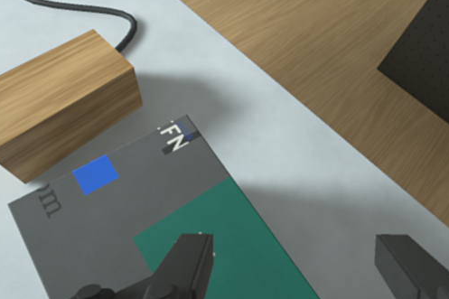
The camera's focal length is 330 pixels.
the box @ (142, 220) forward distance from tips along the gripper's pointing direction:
3.1 centimetres
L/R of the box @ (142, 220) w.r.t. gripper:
left
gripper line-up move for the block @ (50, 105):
left 13.9 centimetres and up 3.6 centimetres
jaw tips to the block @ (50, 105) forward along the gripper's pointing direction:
10.4 centimetres
